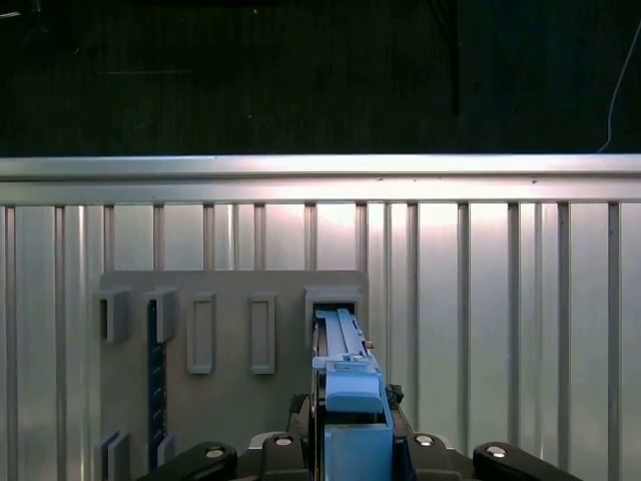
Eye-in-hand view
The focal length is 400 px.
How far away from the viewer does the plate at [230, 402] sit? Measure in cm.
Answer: about 30.2 cm
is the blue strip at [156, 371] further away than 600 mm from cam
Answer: no
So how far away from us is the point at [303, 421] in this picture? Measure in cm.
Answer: about 12.6 cm
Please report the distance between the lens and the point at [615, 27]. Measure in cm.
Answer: about 114.2 cm
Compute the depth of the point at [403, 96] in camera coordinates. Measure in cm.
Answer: about 111.4 cm
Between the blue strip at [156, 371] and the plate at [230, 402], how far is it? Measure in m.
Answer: about 0.060 m
